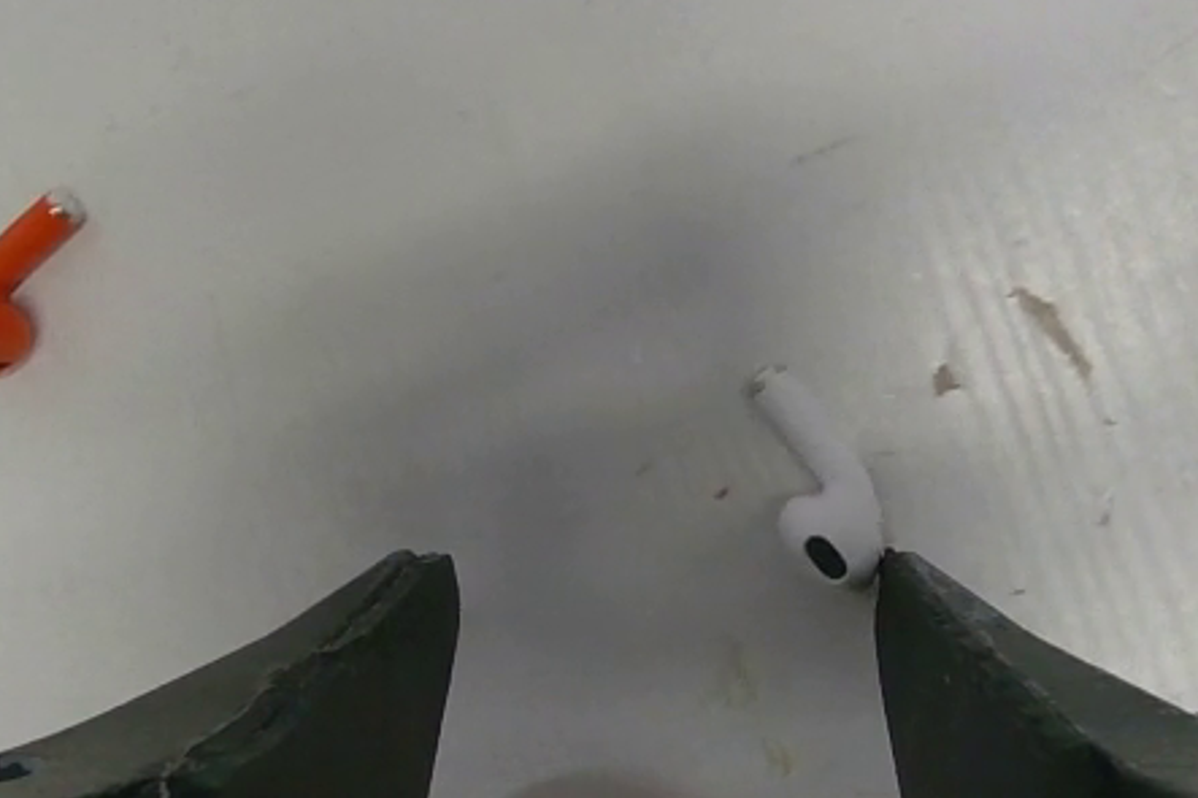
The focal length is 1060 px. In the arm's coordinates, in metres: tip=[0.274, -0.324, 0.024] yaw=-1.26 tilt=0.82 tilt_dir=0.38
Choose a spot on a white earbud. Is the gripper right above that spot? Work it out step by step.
White earbud: pixel (834, 528)
Spot straight below the gripper: (662, 566)
Offset right in the picture ~ 0.025 m
Offset up in the picture ~ 0.006 m
Picture right, in the arm's axes = (cos(yaw), sin(yaw)) = (cos(-1.26), sin(-1.26)) = (0.306, -0.952)
Picture up, in the arm's axes = (-sin(yaw), cos(yaw)) = (0.952, 0.306)
Move = offset right * picture right + offset up * picture up = 0.025 * (0.306, -0.952) + 0.006 * (0.952, 0.306) = (0.013, -0.022) m
Target = tip + move = (0.274, -0.324) + (0.013, -0.022) = (0.287, -0.346) m
Length of the move = sqrt(0.013**2 + (-0.022)**2) = 0.026 m
Lined up (within 0.02 m)? 0.026 >= 0.02, so no
